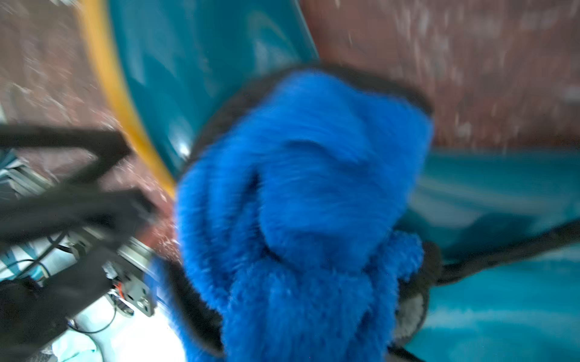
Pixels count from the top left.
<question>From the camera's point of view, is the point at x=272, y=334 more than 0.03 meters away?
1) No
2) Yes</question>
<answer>2</answer>
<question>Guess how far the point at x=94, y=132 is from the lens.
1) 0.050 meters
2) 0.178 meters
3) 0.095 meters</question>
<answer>3</answer>
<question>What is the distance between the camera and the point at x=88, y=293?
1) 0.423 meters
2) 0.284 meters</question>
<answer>2</answer>
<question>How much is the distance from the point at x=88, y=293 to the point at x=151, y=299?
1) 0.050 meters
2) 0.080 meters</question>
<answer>2</answer>
